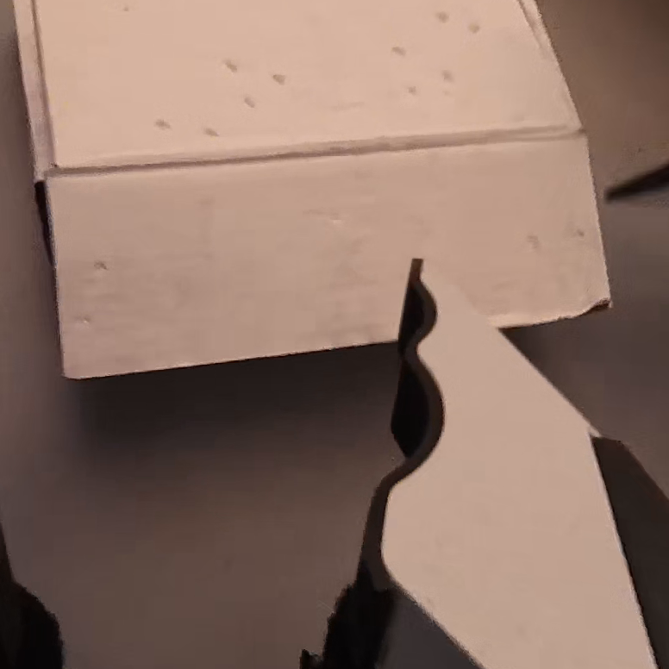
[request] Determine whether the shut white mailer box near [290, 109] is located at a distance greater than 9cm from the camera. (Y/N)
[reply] Y.
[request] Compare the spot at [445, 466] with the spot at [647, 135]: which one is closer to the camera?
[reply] The spot at [445, 466].
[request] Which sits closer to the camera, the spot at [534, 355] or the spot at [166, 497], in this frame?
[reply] The spot at [166, 497].
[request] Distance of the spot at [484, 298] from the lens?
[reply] 19.7cm.
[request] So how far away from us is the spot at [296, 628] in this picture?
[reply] 19.7cm.
